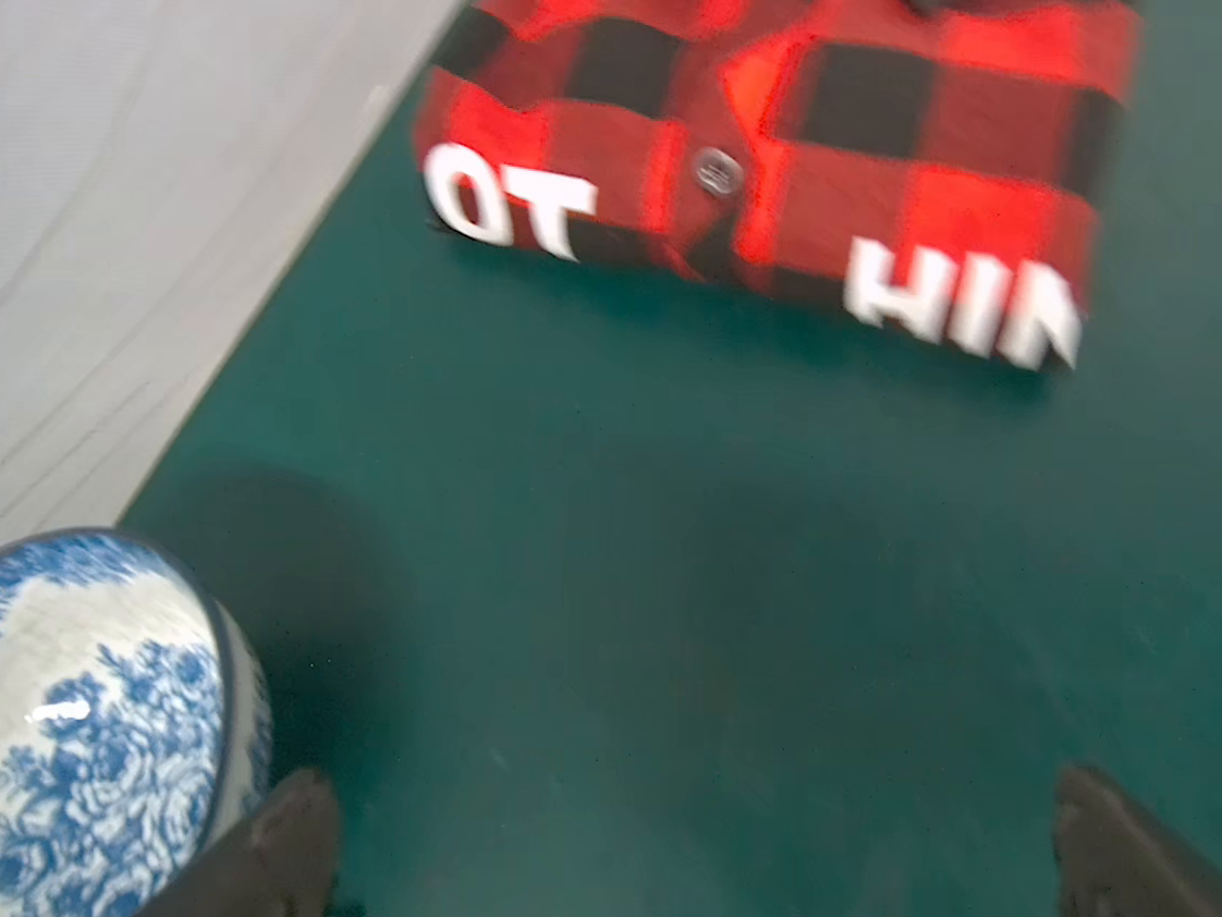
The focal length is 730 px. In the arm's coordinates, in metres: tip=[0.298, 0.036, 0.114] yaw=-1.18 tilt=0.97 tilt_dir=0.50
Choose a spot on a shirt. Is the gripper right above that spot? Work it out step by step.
Shirt: at (780, 74)
Where the gripper would land: (753, 832)
Error right in the image ≈ 0.021 m
Error up in the image ≈ 0.193 m
Image right, in the arm's axes = (cos(yaw), sin(yaw)) = (cos(-1.18), sin(-1.18)) = (0.381, -0.925)
Image up, in the arm's axes = (-sin(yaw), cos(yaw)) = (0.925, 0.381)
Move = error right × image right + error up × image up = 0.021 × (0.381, -0.925) + 0.193 × (0.925, 0.381) = (0.187, 0.054) m
Goal = tip + move = (0.298, 0.036) + (0.187, 0.054) = (0.485, 0.090) m
Distance to move = √(0.187² + 0.054²) = 0.195 m
Lined up (within 0.02 m)? 0.195 ≥ 0.02, so no
